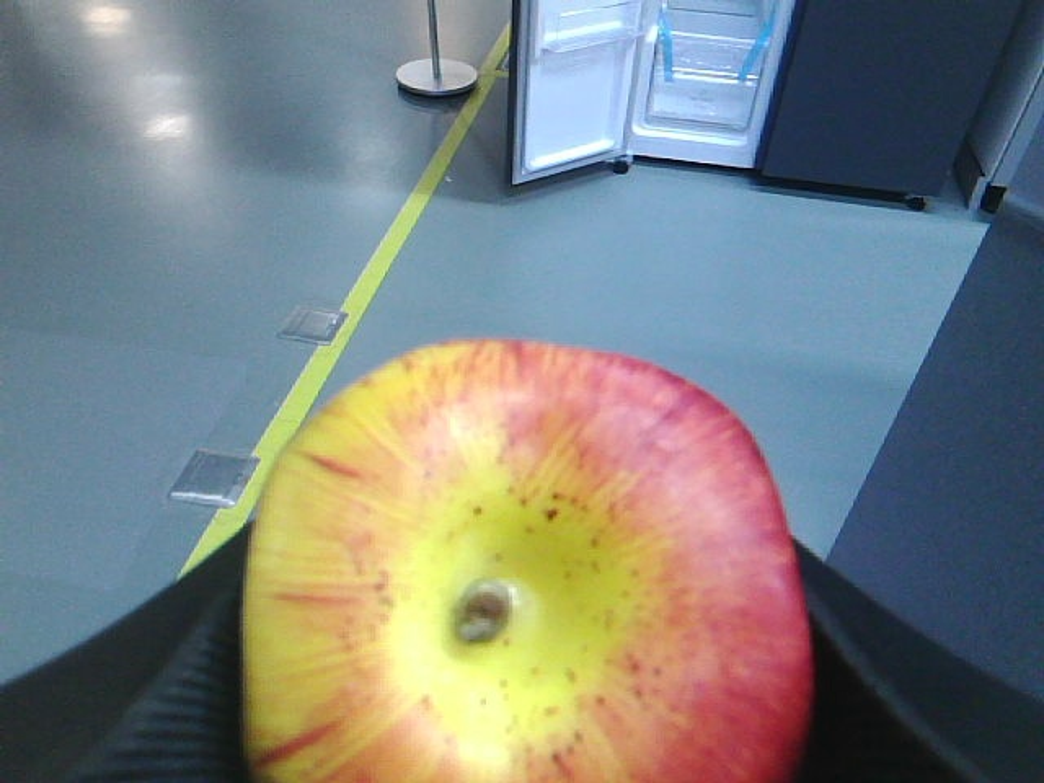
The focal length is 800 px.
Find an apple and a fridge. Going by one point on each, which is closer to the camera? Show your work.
Apple: at (524, 563), depth: about 8.9 cm
Fridge: at (617, 80), depth: about 217.2 cm
Depths: 8.9 < 217.2
Answer: apple
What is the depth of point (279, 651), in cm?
8.1
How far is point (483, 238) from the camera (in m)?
2.072
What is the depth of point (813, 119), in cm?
217.4
